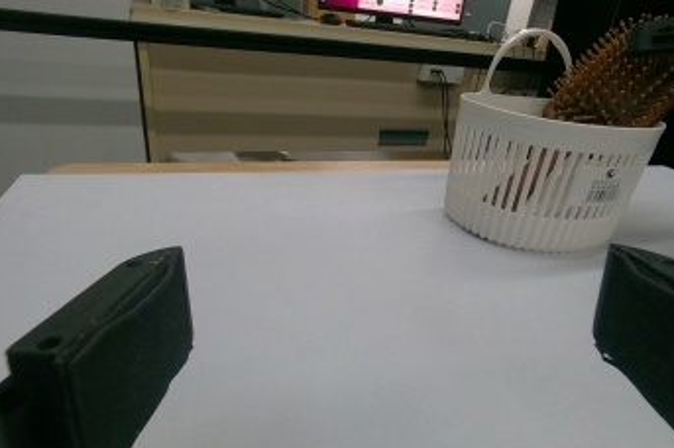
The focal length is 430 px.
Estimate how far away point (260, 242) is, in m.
0.306
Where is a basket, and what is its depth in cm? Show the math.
Position in the image: (543, 173)
Endpoints: (460, 107), (632, 191)
Apparent span = √((632 − 460)² + (191 − 107)²) = 191 px
Real span ≈ 14.5 cm
Distance from the camera = focal length × real span / apparent span = 430 × 14.5 / 191 = 32.6 cm
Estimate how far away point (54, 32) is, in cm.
86.5
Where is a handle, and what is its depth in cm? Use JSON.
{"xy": [531, 32], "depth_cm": 35.8}
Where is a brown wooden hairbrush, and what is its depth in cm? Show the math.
Position in the image: (621, 89)
Endpoints: (595, 45), (663, 116)
Apparent span = √((663 − 595)² + (116 − 45)²) = 98 px
Real span ≈ 7.7 cm
Distance from the camera = focal length × real span / apparent span = 430 × 7.7 / 98 = 33.8 cm
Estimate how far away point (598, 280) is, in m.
0.306
